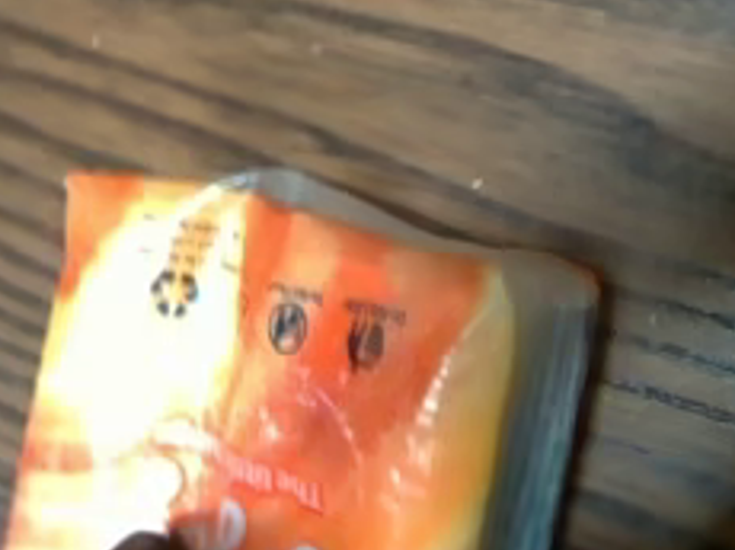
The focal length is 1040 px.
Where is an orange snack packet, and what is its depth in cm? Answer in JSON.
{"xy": [311, 375], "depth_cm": 9.1}
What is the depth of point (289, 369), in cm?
9.2
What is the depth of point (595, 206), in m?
0.108
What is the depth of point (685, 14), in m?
0.106
